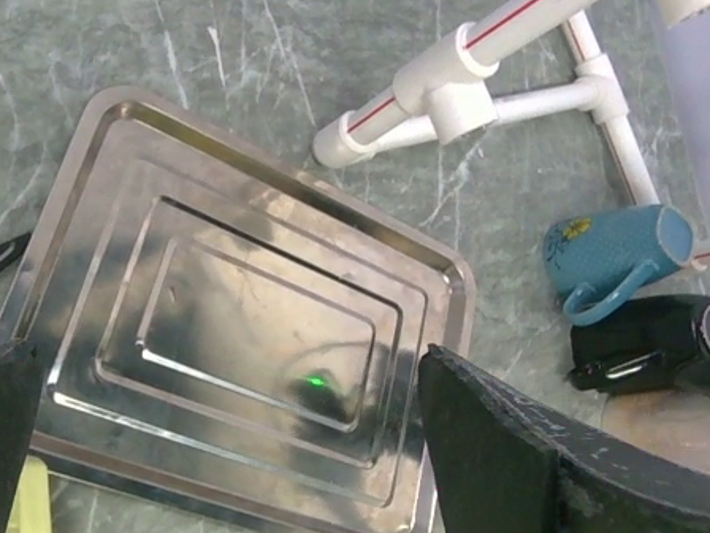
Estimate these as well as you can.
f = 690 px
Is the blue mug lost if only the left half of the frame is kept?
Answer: yes
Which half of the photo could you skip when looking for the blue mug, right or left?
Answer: left
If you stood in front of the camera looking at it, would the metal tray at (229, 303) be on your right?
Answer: yes
